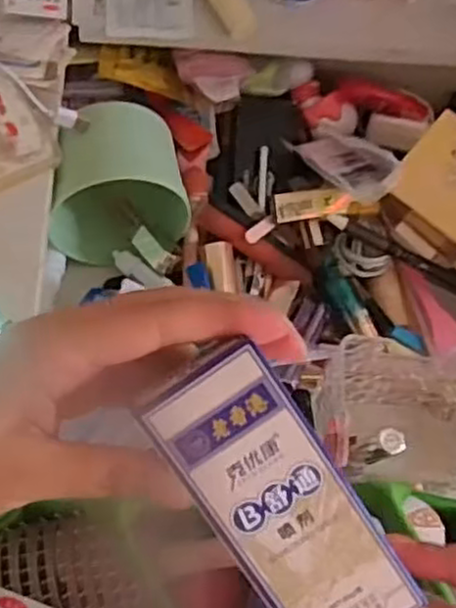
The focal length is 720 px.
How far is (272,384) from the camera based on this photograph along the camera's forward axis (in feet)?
0.769

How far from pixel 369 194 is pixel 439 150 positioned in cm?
5.6

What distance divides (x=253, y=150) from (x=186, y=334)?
38.8 cm

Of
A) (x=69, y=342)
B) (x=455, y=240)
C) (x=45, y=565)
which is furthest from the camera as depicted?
(x=455, y=240)

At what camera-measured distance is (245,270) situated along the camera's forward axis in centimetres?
56.2

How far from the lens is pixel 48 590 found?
453 millimetres

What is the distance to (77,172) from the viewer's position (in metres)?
0.503

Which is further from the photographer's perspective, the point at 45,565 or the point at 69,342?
the point at 45,565

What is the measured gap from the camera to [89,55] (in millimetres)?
564

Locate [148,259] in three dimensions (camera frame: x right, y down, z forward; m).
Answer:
(-0.063, -0.033, 0.549)

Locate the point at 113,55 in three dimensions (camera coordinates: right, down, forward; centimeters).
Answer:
(-9.2, -19.3, 56.7)

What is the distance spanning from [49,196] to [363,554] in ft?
1.091

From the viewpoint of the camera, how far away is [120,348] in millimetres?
231

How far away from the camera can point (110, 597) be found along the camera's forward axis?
444mm

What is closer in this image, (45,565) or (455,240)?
(45,565)

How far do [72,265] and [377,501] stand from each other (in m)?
0.290

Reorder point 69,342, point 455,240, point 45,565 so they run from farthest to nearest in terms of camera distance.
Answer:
point 455,240
point 45,565
point 69,342

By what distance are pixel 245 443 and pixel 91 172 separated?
1.048ft

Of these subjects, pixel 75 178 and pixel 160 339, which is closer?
pixel 160 339

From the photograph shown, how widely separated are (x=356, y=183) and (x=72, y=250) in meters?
0.225

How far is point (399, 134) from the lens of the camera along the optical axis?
627 millimetres

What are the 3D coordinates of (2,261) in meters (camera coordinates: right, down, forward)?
(-0.150, -0.028, 0.463)

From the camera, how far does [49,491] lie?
232mm
